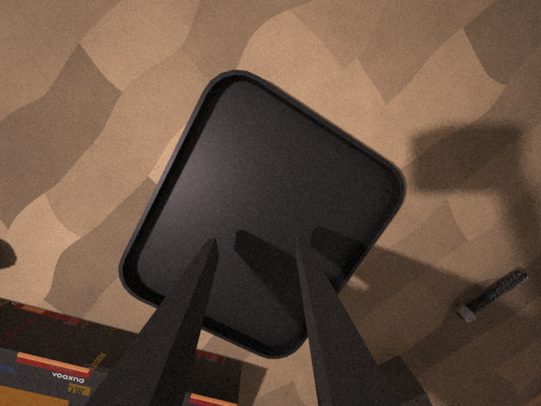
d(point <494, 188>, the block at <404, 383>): 6.2 inches
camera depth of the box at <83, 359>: 5.2 inches
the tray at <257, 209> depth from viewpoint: 5.5 inches
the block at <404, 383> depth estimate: 6.0 inches
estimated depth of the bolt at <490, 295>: 6.0 inches
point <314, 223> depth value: 5.7 inches
